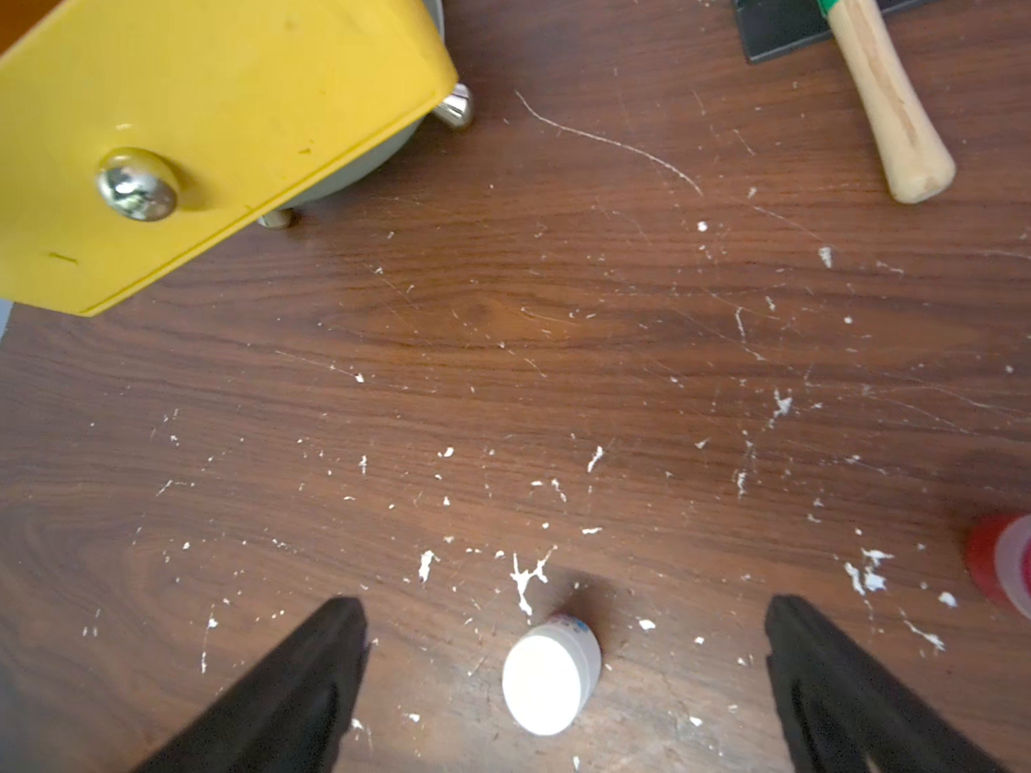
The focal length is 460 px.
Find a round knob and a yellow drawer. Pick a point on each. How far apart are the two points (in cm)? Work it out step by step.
Round knob: at (135, 179), depth ~ 15.8 cm
Yellow drawer: at (250, 61), depth ~ 14.6 cm
Gap across the image ~ 5.6 cm
Depth gap = 15.8 - 14.6 = 1.2 cm
Distance = sqrt(gap across the image**2 + depth gap**2) = sqrt(5.6**2 + 1.2**2) = 5.7 cm
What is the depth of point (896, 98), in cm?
20.0
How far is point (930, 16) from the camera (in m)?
0.224
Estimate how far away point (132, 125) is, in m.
0.152
